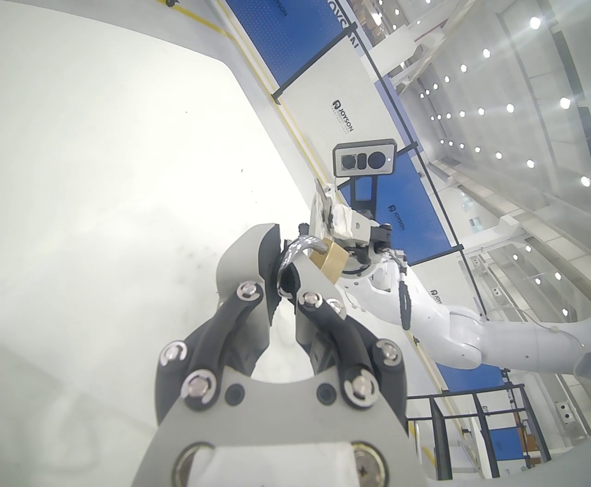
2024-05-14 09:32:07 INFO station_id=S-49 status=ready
**I'd like the distance from the camera to point (81, 450).**
13.9 cm.

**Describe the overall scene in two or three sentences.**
A two-fingered gripper reaches forward over a plain pale surface, with a padlock at its fingertips. Another robot arm extends in from the right, with a camera unit near its end. Behind them are partition panels and a large bright hall with many ceiling lights.

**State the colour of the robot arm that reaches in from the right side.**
The robot arm on the right is white.

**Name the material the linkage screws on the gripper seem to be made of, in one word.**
Metal

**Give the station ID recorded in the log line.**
The station ID is S-49.

